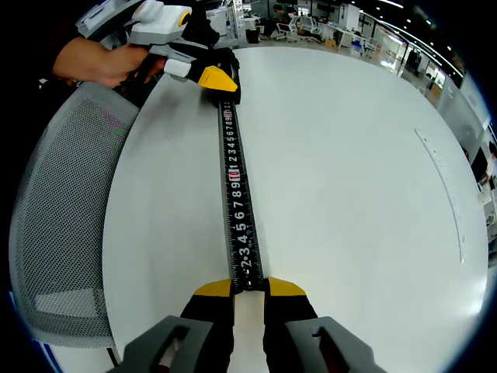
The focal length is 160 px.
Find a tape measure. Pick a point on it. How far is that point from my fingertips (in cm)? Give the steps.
Where the fingertips would meet: at (255, 272), depth: about 12.5 cm
Tape measure: at (245, 266), depth: about 11.1 cm
Forward = object depth - fingertip depth = 11.1 - 12.5 = -1.4 cm
Right of the fingertips: about -0.7 cm
Down from the fingertips: about -1.2 cm
Distance = sqrt(forward^2 + right^2 + down^2) = sqrt((-1.4)^2 + (-0.7)^2 + (-1.2)^2) = 2.0 cm
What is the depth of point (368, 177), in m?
0.155
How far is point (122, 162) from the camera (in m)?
0.199
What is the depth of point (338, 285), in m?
0.118
